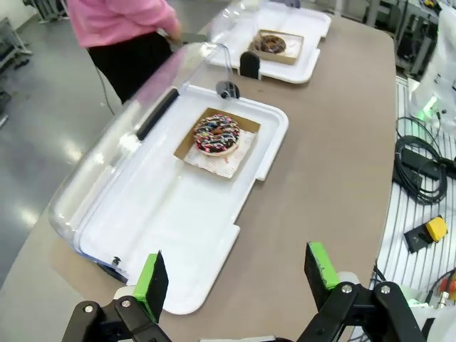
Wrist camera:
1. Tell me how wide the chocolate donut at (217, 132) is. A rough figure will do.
9 centimeters
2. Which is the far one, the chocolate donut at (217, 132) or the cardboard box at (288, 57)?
the cardboard box
